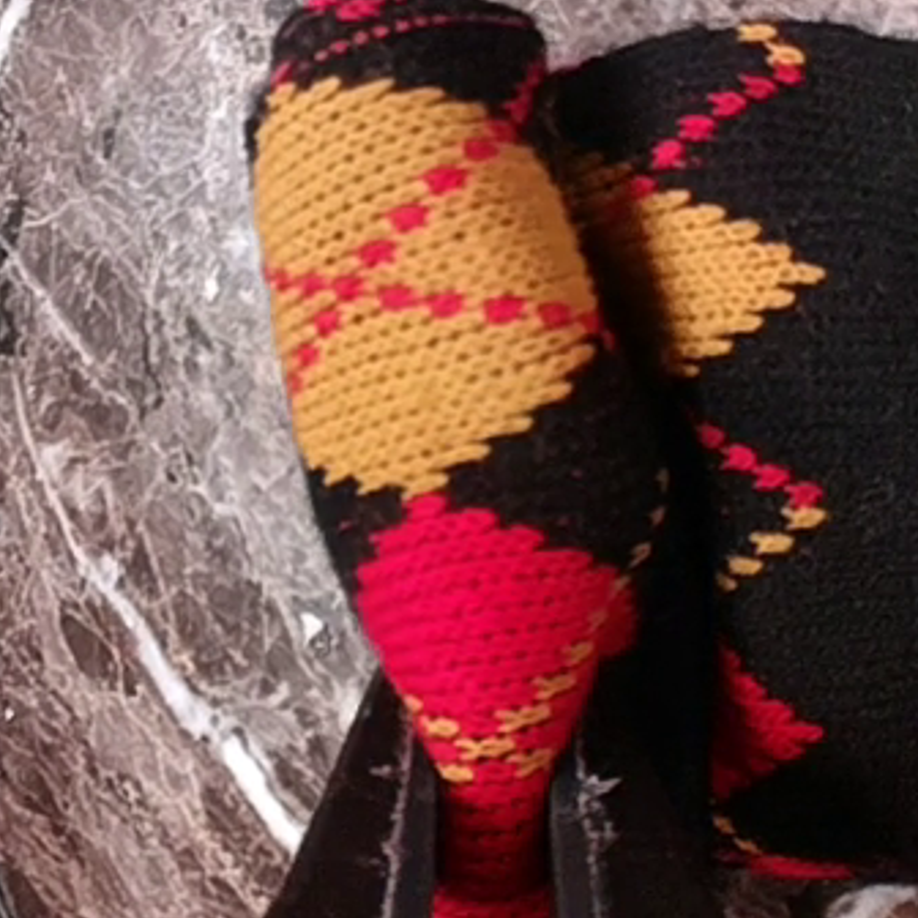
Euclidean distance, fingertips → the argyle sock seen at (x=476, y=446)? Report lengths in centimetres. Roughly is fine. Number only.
3
